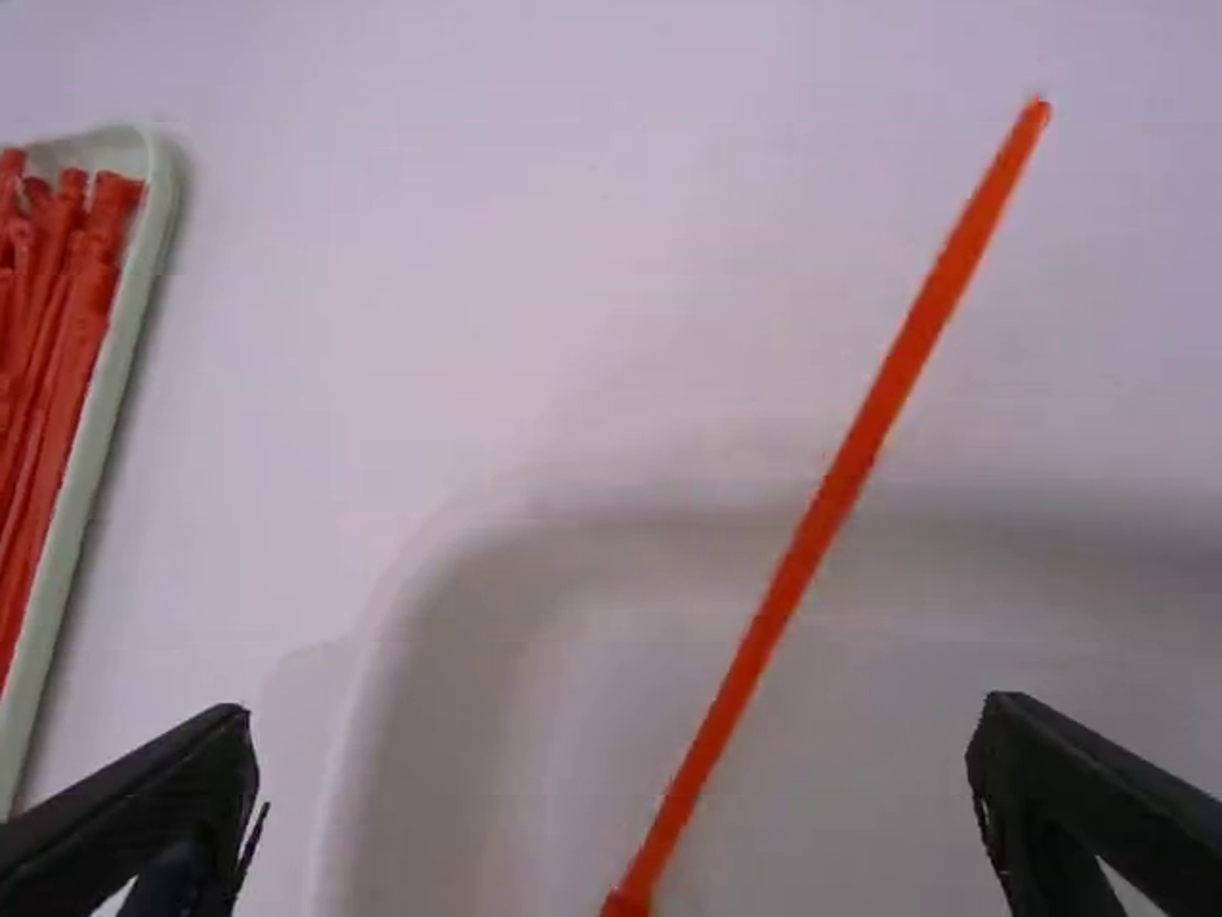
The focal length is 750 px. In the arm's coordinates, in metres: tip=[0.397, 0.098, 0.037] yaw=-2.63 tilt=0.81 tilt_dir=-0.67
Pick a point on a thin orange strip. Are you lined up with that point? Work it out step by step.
Thin orange strip: pixel (948, 277)
Spot straight below the gripper: (746, 719)
Gap right in the image: about 0.052 m
Gap up in the image: about 0.094 m
Image right, in the arm's axes = (cos(yaw), sin(yaw)) = (cos(-2.63), sin(-2.63)) = (-0.872, -0.490)
Image up, in the arm's axes = (-sin(yaw), cos(yaw)) = (0.490, -0.872)
Move = gap right * image right + gap up * image up = 0.052 * (-0.872, -0.490) + 0.094 * (0.490, -0.872) = (0.001, -0.107) m
Goal = tip + move = (0.397, 0.098) + (0.001, -0.107) = (0.398, -0.009) m
Length of the move = sqrt(0.001^2 + (-0.107)^2) = 0.107 m
Lined up (within 0.02 m)? 0.107 >= 0.02, so no
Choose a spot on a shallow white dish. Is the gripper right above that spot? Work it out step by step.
Shallow white dish: pixel (121, 148)
Spot straight below the gripper: (746, 719)
Gap right in the image: about -0.233 m
Gap up in the image: about 0.211 m
Image right, in the arm's axes = (cos(yaw), sin(yaw)) = (cos(-2.63), sin(-2.63)) = (-0.872, -0.490)
Image up, in the arm's axes = (-sin(yaw), cos(yaw)) = (0.490, -0.872)
Move = gap right * image right + gap up * image up = -0.233 * (-0.872, -0.490) + 0.211 * (0.490, -0.872) = (0.307, -0.070) m
Goal = tip + move = (0.397, 0.098) + (0.307, -0.070) = (0.704, 0.028) m
Length of the move = sqrt(0.307^2 + (-0.070)^2) = 0.315 m
Lined up (within 0.02 m)? 0.315 >= 0.02, so no
